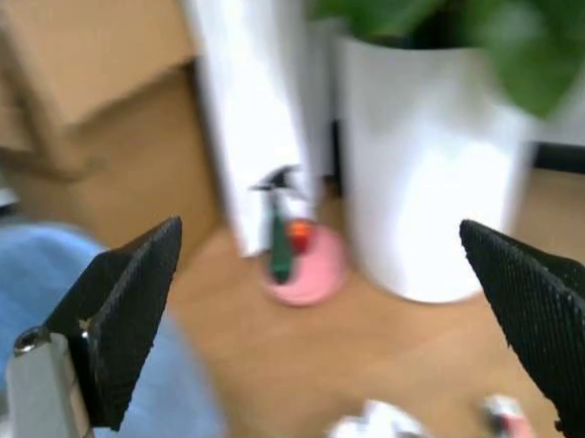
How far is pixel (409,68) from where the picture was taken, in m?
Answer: 0.500 m
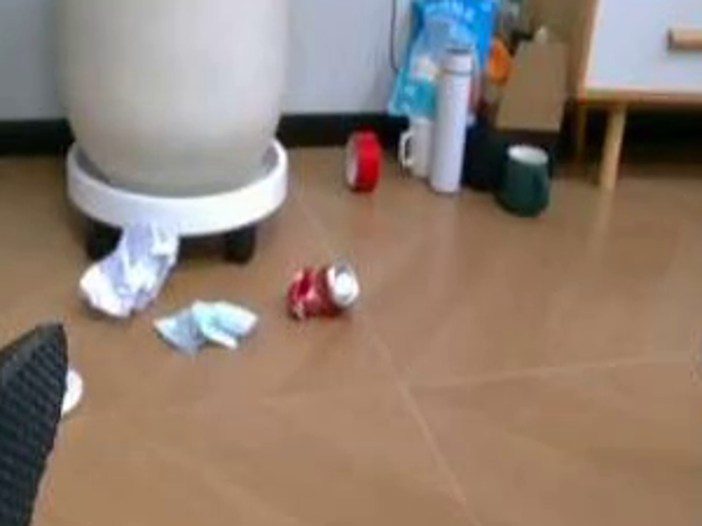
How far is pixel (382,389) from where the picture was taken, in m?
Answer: 1.041 m
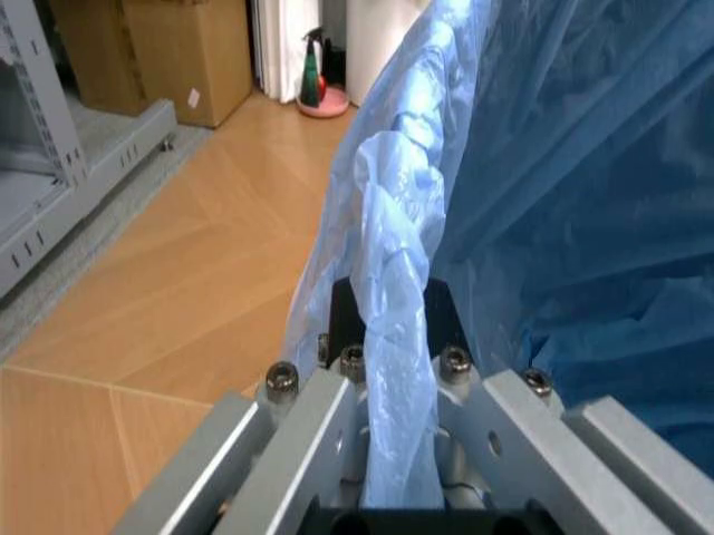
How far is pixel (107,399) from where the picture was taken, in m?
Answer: 0.585 m
